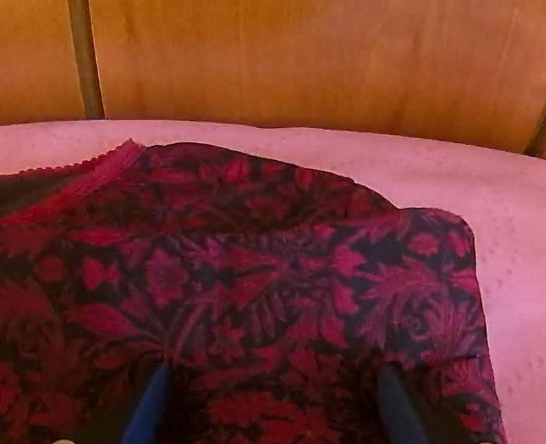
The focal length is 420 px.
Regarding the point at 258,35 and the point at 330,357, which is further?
the point at 258,35

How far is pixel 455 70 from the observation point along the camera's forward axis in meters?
0.31

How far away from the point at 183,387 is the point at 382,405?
0.178 feet

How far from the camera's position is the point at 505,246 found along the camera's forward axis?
219 millimetres

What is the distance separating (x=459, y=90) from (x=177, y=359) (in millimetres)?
315

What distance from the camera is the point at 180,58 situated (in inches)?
11.85

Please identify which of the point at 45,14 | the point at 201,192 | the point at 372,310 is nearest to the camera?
the point at 372,310

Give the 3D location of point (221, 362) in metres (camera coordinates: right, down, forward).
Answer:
(-0.014, 0.039, 0.114)

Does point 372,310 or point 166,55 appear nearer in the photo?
point 372,310

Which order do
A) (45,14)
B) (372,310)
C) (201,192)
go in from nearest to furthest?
(372,310)
(201,192)
(45,14)

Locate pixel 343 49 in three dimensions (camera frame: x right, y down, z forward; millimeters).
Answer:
(52, -131, 301)

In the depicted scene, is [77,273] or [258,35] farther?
[258,35]

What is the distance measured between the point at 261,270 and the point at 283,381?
0.106 feet

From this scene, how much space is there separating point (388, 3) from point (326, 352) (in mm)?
263

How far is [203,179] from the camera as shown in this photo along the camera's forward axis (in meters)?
0.20

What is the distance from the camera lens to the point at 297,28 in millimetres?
290

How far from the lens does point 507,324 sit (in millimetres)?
176

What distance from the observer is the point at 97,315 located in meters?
0.11

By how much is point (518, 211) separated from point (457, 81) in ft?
0.42

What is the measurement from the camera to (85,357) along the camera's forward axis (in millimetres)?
108

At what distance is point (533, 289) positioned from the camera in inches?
7.69

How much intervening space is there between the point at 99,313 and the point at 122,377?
0.066 ft

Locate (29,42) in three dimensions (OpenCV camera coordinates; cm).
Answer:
(-18.9, -14.6, 27.8)
